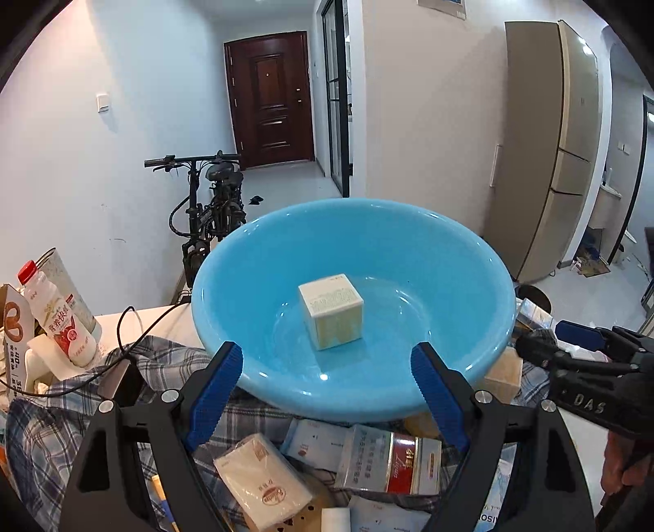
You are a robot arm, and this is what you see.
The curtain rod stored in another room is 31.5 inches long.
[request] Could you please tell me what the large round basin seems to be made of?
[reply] The basin seems to be made of plastic.
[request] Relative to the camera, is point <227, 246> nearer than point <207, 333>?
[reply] no
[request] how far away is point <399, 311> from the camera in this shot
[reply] Judging by eye, point <399, 311> is 31.7 cm from the camera.
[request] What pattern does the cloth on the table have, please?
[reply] A plaid check pattern
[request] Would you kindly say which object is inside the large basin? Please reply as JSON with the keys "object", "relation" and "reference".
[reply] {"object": "pale box-shaped block", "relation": "in", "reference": "large basin"}
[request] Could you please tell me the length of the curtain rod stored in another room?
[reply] 31.5 inches
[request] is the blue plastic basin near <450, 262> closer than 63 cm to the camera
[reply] yes
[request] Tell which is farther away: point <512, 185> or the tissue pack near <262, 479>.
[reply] Between point <512, 185> and the tissue pack near <262, 479>, the more distant from the lens is point <512, 185>.
